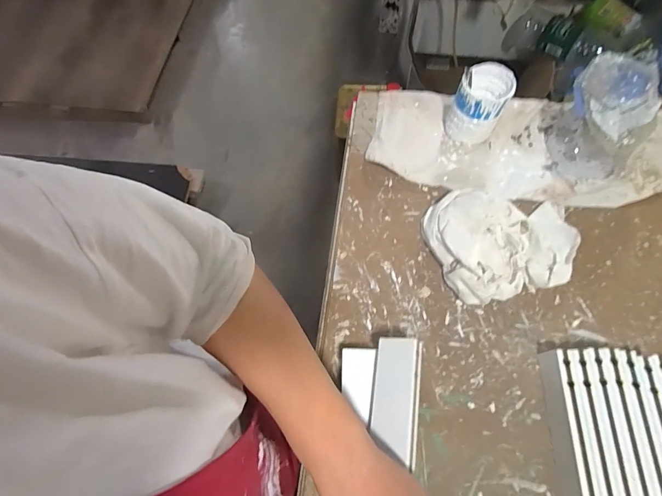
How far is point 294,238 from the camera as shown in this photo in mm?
1581

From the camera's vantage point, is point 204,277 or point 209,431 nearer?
point 209,431

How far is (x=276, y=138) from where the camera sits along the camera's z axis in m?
1.798

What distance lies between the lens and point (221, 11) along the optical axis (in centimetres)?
216.4

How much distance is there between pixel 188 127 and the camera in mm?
1840

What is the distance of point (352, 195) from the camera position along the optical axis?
1.634 feet

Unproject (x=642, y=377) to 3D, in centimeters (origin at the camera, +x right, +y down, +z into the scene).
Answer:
(30.6, 12.7, 36.3)

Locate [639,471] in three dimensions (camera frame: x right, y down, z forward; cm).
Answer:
(29.6, 21.4, 35.5)

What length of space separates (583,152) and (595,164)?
23mm

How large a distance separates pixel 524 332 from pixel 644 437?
0.137 meters

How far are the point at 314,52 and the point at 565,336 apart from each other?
2.018m

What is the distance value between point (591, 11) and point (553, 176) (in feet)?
2.960

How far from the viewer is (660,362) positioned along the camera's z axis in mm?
368

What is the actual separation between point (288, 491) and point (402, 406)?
0.393 ft

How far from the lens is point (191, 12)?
83.60 inches

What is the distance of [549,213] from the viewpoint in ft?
1.542

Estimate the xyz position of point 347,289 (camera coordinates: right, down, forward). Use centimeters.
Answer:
(2.0, 5.0, 44.4)

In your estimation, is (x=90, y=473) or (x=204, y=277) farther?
(x=204, y=277)

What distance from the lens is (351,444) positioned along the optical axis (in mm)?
269

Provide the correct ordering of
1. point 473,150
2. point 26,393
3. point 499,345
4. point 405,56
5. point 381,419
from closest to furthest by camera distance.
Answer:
point 26,393 → point 381,419 → point 499,345 → point 473,150 → point 405,56

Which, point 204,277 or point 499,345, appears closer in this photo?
point 204,277

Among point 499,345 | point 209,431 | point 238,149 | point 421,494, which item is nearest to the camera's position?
point 209,431

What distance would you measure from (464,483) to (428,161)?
38.0 centimetres
